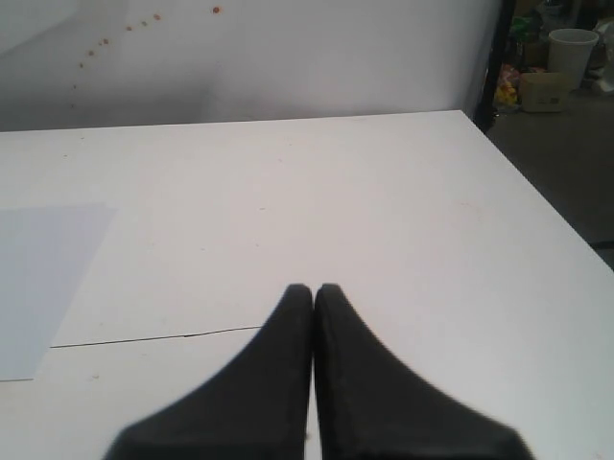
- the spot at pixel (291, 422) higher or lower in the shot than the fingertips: lower
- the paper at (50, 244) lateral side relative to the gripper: left
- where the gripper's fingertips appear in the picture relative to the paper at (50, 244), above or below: below
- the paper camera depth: 442 millimetres
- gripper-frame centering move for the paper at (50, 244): left: 236 millimetres, down: 110 millimetres
